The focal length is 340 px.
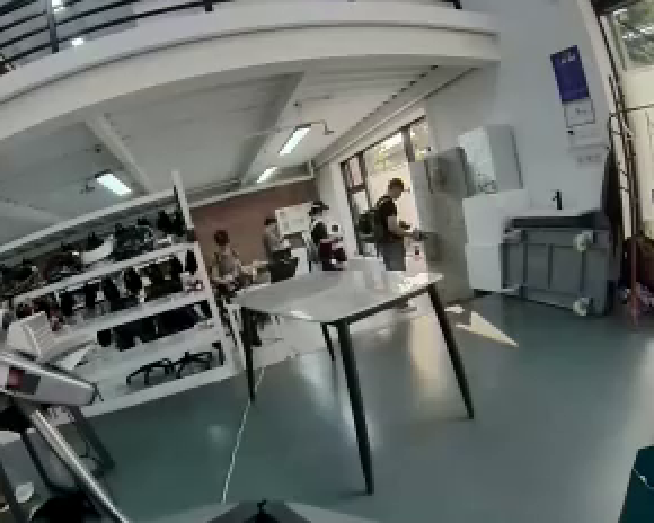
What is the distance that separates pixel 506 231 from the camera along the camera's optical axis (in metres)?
3.23

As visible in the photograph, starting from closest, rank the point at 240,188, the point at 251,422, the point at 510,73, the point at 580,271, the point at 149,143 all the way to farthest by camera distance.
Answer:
the point at 251,422
the point at 580,271
the point at 510,73
the point at 149,143
the point at 240,188

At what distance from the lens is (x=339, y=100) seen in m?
4.37

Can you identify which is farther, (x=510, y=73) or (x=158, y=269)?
(x=510, y=73)

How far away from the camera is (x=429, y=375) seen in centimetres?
203.2

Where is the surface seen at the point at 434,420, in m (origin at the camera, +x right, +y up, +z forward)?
(0.550, -0.754, 1.549)

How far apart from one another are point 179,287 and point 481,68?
3.72 metres

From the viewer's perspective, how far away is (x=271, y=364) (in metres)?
2.73

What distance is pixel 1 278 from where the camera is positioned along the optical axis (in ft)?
6.52

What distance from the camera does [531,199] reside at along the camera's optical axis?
10.890ft

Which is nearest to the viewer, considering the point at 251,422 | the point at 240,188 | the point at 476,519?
the point at 476,519

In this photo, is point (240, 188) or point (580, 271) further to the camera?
point (240, 188)

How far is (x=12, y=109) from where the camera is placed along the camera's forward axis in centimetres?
180.6

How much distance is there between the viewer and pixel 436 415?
1589mm

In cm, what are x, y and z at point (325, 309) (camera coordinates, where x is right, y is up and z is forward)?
(-0.2, -18.1, 129.1)

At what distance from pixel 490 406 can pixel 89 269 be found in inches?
108.56

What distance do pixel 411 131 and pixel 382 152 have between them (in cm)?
52.9

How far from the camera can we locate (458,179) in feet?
12.05

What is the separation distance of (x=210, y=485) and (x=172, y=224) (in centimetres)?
210.6

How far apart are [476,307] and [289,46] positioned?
268.3 centimetres

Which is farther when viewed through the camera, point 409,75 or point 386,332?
point 409,75

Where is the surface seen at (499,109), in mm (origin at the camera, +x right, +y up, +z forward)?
(1771, 1594, 3412)

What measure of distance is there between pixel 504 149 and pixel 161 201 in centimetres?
319.2
